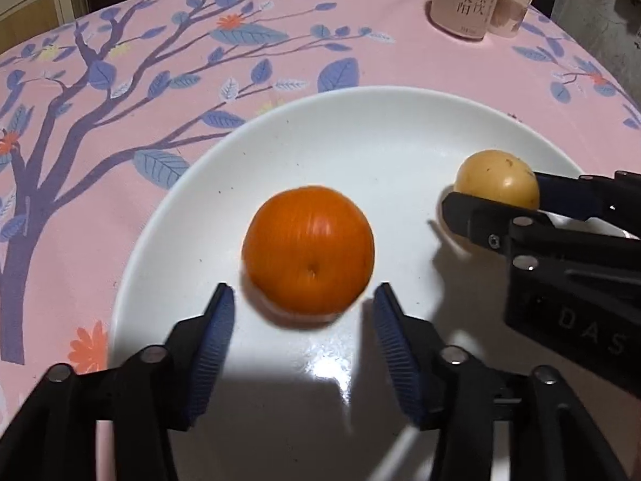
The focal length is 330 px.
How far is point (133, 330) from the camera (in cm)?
9.9
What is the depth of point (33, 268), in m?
0.139
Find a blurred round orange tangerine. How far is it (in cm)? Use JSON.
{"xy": [307, 258], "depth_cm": 9.5}
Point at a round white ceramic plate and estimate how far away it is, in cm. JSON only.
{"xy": [210, 199], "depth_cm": 13.3}
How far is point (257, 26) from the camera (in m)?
0.262
